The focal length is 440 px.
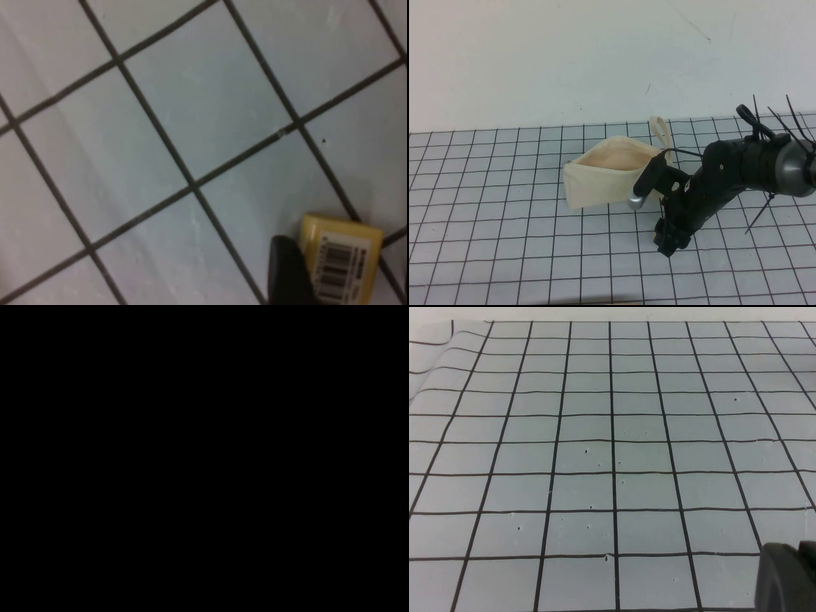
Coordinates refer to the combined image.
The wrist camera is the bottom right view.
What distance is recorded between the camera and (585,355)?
643 mm

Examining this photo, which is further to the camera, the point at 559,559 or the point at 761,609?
the point at 559,559

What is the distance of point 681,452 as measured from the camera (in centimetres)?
47.7

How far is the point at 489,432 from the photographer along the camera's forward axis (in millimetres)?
499

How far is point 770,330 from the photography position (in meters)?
0.710

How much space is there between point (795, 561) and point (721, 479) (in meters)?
0.355

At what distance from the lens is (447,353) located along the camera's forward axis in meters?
0.641

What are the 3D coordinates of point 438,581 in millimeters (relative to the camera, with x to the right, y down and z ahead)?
(-136, 96, 352)

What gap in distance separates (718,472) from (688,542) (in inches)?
3.92

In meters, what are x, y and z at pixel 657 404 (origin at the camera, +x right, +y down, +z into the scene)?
(0.055, -0.067, 0.547)

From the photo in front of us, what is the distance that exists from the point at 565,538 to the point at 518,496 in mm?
71

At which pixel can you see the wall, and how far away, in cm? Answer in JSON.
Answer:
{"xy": [429, 347], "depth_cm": 65.6}

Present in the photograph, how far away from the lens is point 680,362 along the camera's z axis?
63.2 centimetres

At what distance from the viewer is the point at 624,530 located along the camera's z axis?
1.287ft

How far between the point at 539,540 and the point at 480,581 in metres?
0.057

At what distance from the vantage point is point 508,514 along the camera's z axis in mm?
406

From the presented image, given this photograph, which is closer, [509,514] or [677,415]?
[509,514]

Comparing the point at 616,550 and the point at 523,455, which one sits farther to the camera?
the point at 523,455
